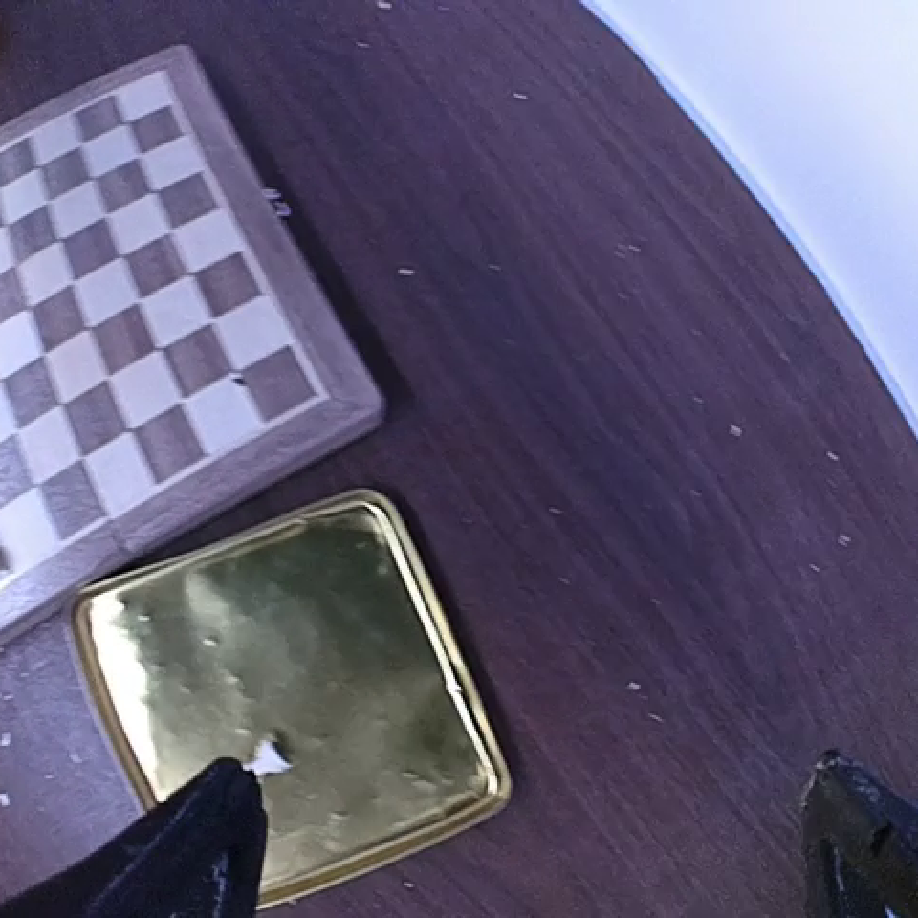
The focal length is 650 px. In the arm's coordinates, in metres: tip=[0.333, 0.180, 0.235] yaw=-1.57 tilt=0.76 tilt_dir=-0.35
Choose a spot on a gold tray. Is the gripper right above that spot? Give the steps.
Gold tray: at (295, 635)
Going straight down, the gripper lands at: (387, 694)
Error right in the picture ≈ -0.046 m
Error up in the picture ≈ 0.028 m
Picture right, in the arm's axes = (cos(yaw), sin(yaw)) = (cos(-1.57), sin(-1.57)) = (0.001, -1.000)
Picture up, in the arm's axes = (-sin(yaw), cos(yaw)) = (1.000, 0.001)
Move = error right × picture right + error up × picture up = -0.046 × (0.001, -1.000) + 0.028 × (1.000, 0.001) = (0.028, 0.046) m
Goal = tip + move = (0.333, 0.180) + (0.028, 0.046) = (0.361, 0.226) m
Distance to move = √(0.028² + 0.046²) = 0.054 m
Lined up (within 0.02 m)? 0.054 ≥ 0.02, so no
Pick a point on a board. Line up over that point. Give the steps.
Board: at (142, 358)
Going straight down, the gripper lands at: (387, 694)
Error right in the picture ≈ -0.131 m
Error up in the picture ≈ 0.152 m
Picture right, in the arm's axes = (cos(yaw), sin(yaw)) = (cos(-1.57), sin(-1.57)) = (0.001, -1.000)
Picture up, in the arm's axes = (-sin(yaw), cos(yaw)) = (1.000, 0.001)
Move = error right × picture right + error up × picture up = -0.131 × (0.001, -1.000) + 0.152 × (1.000, 0.001) = (0.152, 0.131) m
Goal = tip + move = (0.333, 0.180) + (0.152, 0.131) = (0.485, 0.311) m
Distance to move = √(0.152² + 0.131²) = 0.201 m
Lined up before moving (within 0.02 m)? 0.201 ≥ 0.02, so no
